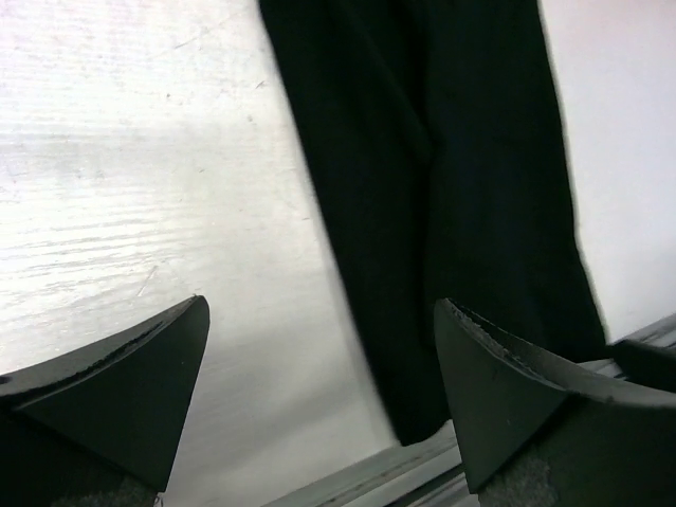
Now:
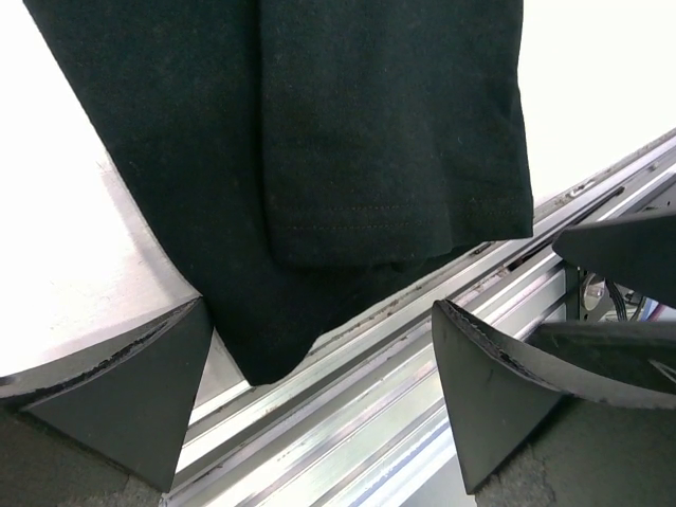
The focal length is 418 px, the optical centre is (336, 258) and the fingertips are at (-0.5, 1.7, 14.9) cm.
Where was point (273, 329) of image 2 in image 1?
[421, 391]
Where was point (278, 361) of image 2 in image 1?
[427, 421]
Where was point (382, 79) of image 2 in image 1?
[494, 233]
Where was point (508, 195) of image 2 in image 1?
[583, 322]
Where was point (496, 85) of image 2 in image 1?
[562, 246]
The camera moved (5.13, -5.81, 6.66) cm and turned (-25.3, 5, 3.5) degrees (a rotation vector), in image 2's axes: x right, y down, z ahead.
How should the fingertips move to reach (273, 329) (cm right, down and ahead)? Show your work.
Same point in image 1: (421, 391)
Lens distortion: small
Without the rotation = (421, 391) rotated by (25.3, -5, -3.5) degrees = (383, 197)
Disparity in y = 197 - 329 = -132 px
Pixels from centre = 197 - 258 = -61 px
Depth = (focal length * move down - pixels from centre * move ahead) / disparity = (418 * (-5.81) - (-61) * 6.66) / (-132) = (-2428.58 - (-406.26)) / (-132) = -2022.32 / (-132) = 15.3 cm
Right of the camera = (x - centre x) * depth / focal length = (273 - 336) * 15.3 / 418 = -2.3 cm
Down from the camera = (y - centre y) * depth / focal length = (329 - 258) * 15.3 / 418 = 2.6 cm
From the fingertips = (right, down, depth) - fingertips = (-2.3, 2.6, 15.3) - (-0.5, 1.7, 14.9) = (-1.8, 0.9, 0.4) cm
Would closing now pinch that exact spot? yes
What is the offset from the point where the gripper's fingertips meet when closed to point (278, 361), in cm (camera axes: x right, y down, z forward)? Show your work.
Same point in image 1: (427, 421)
Lens distortion: small
Without the rotation = (427, 421) rotated by (25.3, -5, -3.5) degrees = (388, 224)
Disparity in y = 224 - 361 = -137 px
Pixels from centre = 224 - 258 = -34 px
Depth = (focal length * move down - pixels from centre * move ahead) / disparity = (418 * (-5.81) - (-34) * 6.66) / (-137) = (-2428.58 - (-226.44)) / (-137) = -2202.14 / (-137) = 16.1 cm
Right of the camera = (x - centre x) * depth / focal length = (278 - 336) * 16.1 / 418 = -2.2 cm
Down from the camera = (y - centre y) * depth / focal length = (361 - 258) * 16.1 / 418 = 4.0 cm
From the fingertips = (right, down, depth) - fingertips = (-2.2, 4.0, 16.1) - (-0.5, 1.7, 14.9) = (-1.7, 2.3, 1.2) cm
Would closing now pinch that exact spot? no
